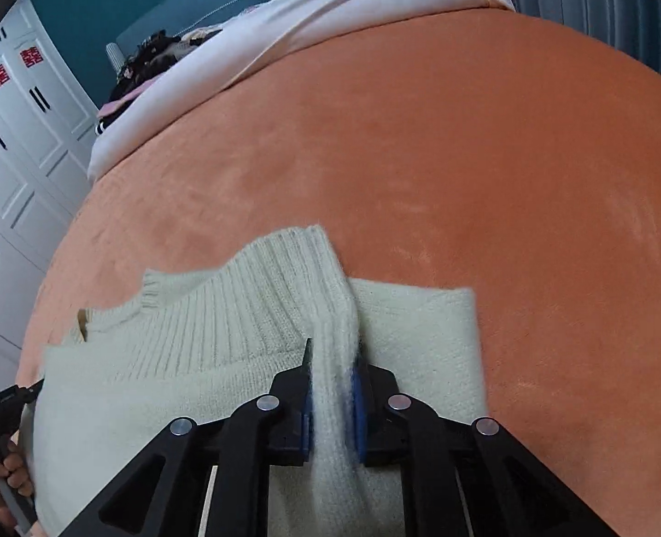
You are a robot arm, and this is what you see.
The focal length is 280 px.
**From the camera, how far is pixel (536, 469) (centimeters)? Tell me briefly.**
Maybe 4.2cm.

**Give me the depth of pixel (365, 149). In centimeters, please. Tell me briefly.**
It's 20.7cm away.

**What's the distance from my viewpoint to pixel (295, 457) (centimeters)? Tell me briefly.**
Pixel (295, 457) sits about 6.1cm away.

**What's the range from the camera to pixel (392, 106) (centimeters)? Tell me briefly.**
Approximately 24.0cm.

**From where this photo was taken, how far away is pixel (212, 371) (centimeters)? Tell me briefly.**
It's about 13.0cm away.

